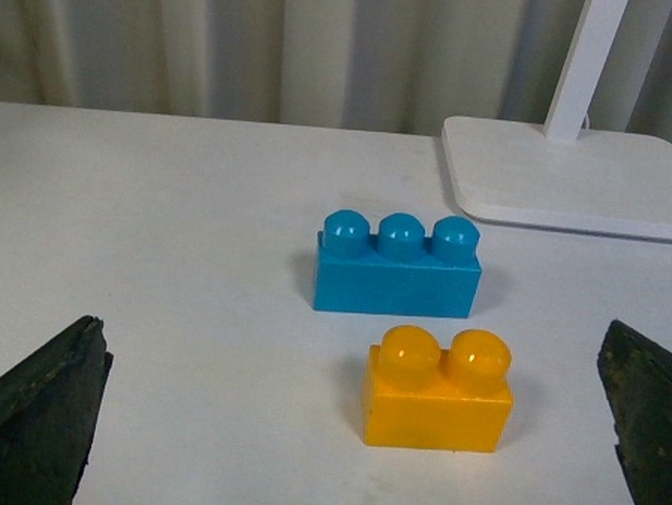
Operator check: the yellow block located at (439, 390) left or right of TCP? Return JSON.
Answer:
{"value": "right"}
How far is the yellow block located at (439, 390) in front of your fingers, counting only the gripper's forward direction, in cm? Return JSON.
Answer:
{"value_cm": 12.3}
